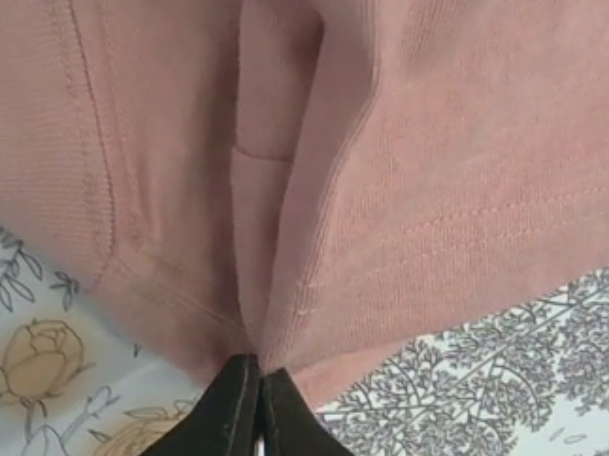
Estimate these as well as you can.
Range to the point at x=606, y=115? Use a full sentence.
The z-distance from the camera to the point at x=606, y=115 is 0.168m.
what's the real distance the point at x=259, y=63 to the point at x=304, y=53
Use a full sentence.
The real-world distance between the point at x=259, y=63 and the point at x=304, y=53 is approximately 0.008m.
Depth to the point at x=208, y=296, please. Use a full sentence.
The image puts the point at x=208, y=296 at a depth of 0.147m.
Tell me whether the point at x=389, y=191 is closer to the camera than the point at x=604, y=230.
yes
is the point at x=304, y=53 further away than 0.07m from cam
yes
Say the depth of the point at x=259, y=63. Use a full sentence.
The point at x=259, y=63 appears at a camera distance of 0.129m.
